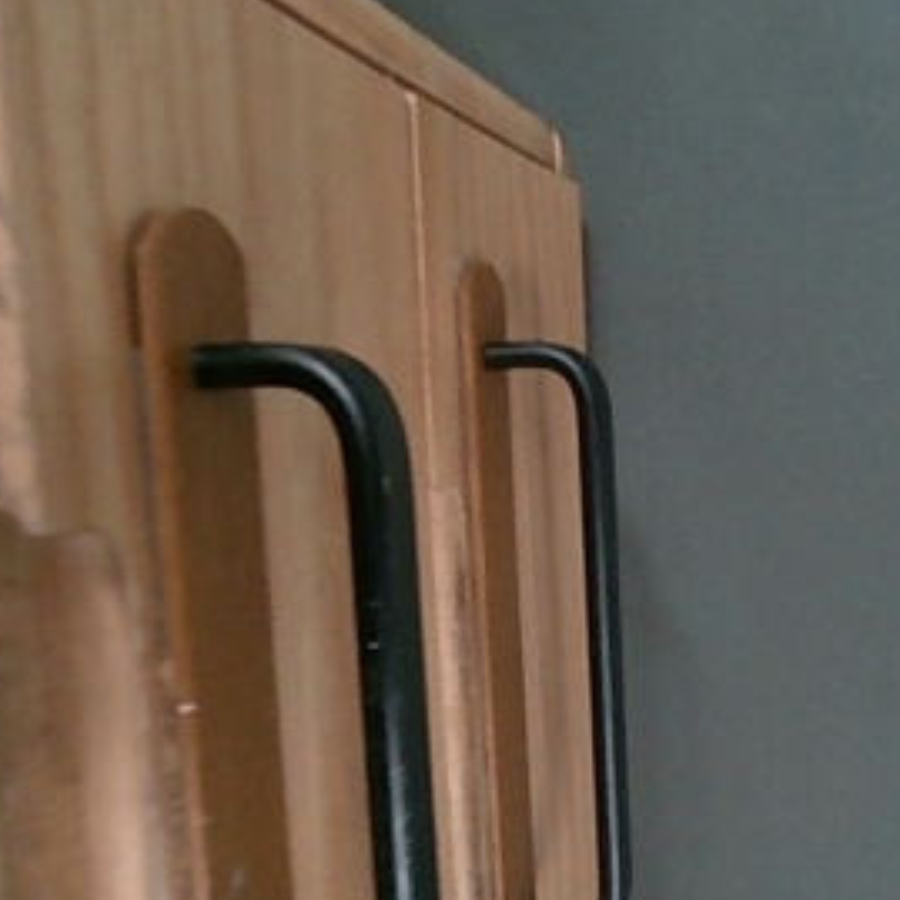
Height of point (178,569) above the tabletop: 0.29 m
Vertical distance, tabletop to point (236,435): 0.27 m
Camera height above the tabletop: 0.46 m
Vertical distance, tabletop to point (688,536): 0.00 m
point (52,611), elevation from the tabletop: 0.30 m
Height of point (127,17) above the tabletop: 0.28 m
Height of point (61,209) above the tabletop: 0.30 m
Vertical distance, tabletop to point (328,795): 0.24 m
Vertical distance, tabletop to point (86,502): 0.30 m
